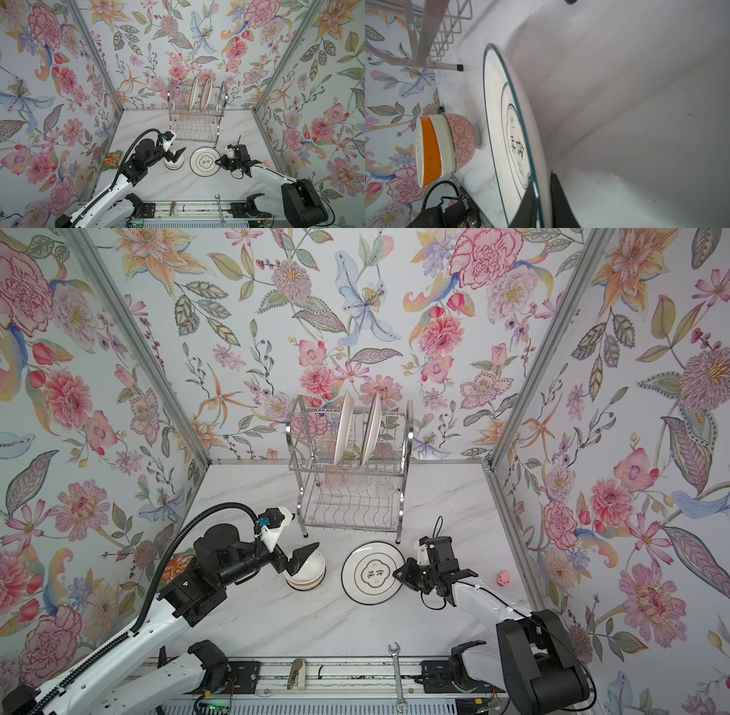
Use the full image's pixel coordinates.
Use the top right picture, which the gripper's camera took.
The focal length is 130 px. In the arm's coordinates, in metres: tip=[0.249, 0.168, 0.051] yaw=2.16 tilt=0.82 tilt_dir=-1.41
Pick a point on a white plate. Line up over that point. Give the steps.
White plate: at (499, 118)
Spot straight below the gripper: (570, 159)
Gap right in the picture ~ -0.118 m
Gap up in the picture ~ 0.020 m
Picture right, in the arm's axes = (cos(yaw), sin(yaw)) = (cos(2.16), sin(2.16)) = (-0.556, 0.831)
Picture up, in the arm's axes = (-sin(yaw), cos(yaw)) = (-0.831, -0.556)
Move = gap right * picture right + gap up * picture up = -0.118 * (-0.556, 0.831) + 0.020 * (-0.831, -0.556) = (0.049, -0.109) m
Goal = tip + move = (0.249, 0.168) + (0.049, -0.109) = (0.298, 0.059) m
Length of the move = sqrt(0.049**2 + (-0.109)**2) = 0.120 m
Lined up already (within 0.02 m)? 0.120 >= 0.02, so no
